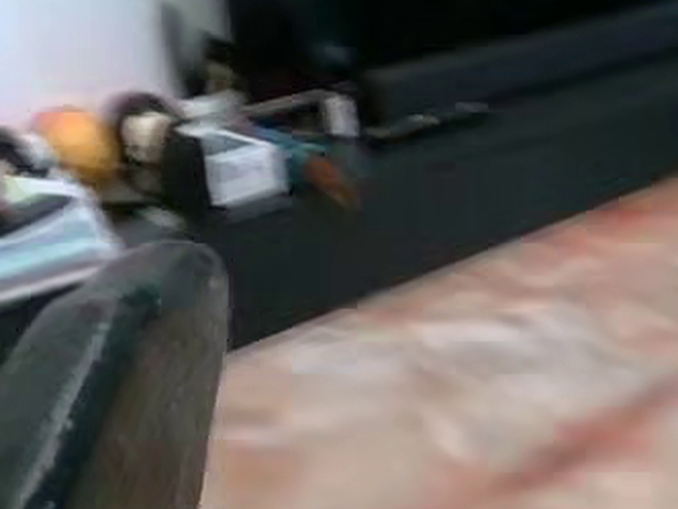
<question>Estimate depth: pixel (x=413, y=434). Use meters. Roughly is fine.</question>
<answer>0.28</answer>
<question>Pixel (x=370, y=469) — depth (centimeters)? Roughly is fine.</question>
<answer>27</answer>
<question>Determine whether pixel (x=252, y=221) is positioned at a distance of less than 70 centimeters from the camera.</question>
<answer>no</answer>
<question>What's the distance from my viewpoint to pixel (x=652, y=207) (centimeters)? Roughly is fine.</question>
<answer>43</answer>
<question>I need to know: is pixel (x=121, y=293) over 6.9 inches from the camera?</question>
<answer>no</answer>
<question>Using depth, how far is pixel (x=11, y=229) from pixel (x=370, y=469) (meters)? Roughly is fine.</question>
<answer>0.76</answer>
